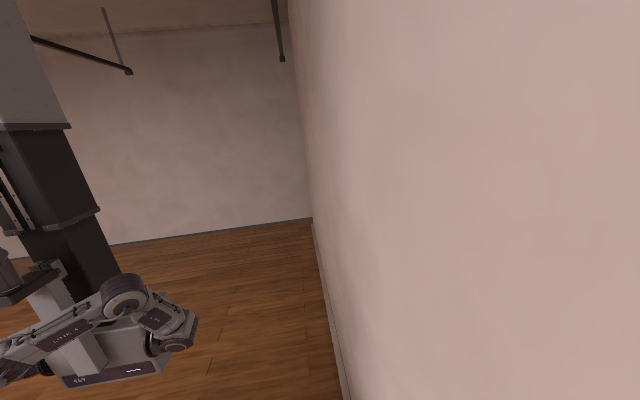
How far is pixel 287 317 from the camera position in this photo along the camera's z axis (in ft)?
6.906

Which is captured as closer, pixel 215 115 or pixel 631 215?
pixel 631 215

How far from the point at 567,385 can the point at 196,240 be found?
4.273 m

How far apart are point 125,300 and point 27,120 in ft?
1.536

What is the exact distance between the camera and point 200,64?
3.252 metres

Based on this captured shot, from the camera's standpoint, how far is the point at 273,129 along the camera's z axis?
364.5 centimetres

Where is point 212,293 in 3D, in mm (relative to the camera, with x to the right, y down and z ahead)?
(-1178, 1025, 2515)

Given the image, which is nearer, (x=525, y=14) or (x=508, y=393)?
(x=525, y=14)

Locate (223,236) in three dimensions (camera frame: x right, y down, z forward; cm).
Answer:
(-160.2, 60.6, 381.1)

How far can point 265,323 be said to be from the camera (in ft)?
6.779

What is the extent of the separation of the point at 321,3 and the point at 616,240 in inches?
34.70

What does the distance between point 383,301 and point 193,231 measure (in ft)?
14.051

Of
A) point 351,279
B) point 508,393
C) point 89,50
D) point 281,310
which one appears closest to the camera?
point 508,393

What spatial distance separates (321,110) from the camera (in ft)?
3.395

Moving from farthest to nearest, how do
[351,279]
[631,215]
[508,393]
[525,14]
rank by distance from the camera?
1. [351,279]
2. [508,393]
3. [525,14]
4. [631,215]

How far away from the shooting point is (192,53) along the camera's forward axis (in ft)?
10.495

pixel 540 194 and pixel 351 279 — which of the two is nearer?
pixel 540 194

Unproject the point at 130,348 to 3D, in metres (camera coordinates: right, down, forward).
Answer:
(-0.578, 0.453, 0.700)

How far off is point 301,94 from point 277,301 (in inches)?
84.22

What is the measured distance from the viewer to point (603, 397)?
0.387ft

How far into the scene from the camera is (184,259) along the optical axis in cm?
324.6

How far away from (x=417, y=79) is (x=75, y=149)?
16.208 feet

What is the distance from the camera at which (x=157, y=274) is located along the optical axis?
296.3 centimetres
